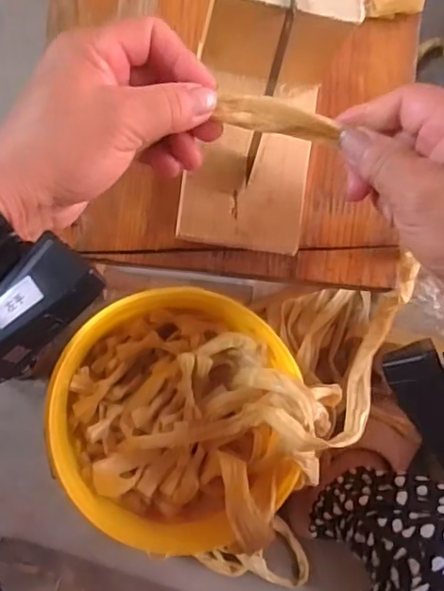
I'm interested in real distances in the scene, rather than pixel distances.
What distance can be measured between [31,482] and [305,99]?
626 millimetres

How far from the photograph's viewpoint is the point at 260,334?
58.3 centimetres

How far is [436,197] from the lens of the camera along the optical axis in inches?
10.78

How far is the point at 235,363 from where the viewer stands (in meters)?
0.611

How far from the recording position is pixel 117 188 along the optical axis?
1.173ft

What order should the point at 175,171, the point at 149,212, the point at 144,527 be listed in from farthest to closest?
the point at 144,527, the point at 149,212, the point at 175,171

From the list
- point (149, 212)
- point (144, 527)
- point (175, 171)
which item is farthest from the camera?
point (144, 527)

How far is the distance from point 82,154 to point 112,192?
9.9 centimetres

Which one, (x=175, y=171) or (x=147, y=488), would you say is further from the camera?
(x=147, y=488)

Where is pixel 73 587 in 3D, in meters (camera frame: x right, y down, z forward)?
(-0.198, 0.389, 0.693)

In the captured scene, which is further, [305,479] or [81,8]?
[305,479]

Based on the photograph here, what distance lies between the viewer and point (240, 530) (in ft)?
1.684

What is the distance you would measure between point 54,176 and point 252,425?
0.387m

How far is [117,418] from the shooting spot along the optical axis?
601mm

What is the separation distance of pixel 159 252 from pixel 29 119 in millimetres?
126

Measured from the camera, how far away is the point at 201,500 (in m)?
0.621

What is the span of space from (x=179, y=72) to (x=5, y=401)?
22.80 inches

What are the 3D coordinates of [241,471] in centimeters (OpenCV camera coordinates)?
(1.8, 17.4, 54.4)

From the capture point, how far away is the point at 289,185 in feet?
1.195

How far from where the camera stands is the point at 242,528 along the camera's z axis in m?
0.514

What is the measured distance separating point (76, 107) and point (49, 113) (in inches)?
0.50

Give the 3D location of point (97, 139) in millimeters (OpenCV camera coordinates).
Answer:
(-57, -70, 259)
